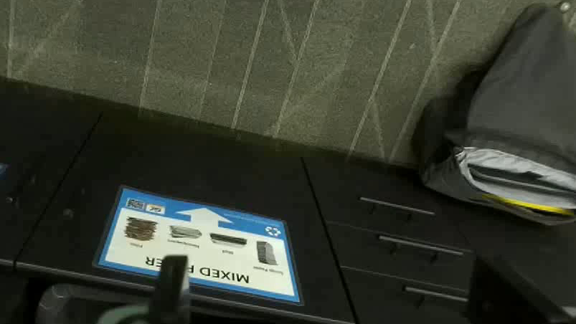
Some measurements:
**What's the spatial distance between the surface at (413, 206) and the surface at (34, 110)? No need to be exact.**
The distance is about 82 centimetres.

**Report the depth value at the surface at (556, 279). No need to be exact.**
About 103 centimetres.

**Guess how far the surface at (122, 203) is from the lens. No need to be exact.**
Close to 82 centimetres.

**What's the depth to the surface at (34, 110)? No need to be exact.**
Around 104 centimetres.

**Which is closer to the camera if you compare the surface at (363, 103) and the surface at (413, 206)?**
The surface at (413, 206) is the nearer one.

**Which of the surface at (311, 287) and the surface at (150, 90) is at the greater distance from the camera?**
The surface at (150, 90) is the farther one.

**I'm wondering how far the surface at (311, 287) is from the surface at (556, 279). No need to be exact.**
54 centimetres or so.

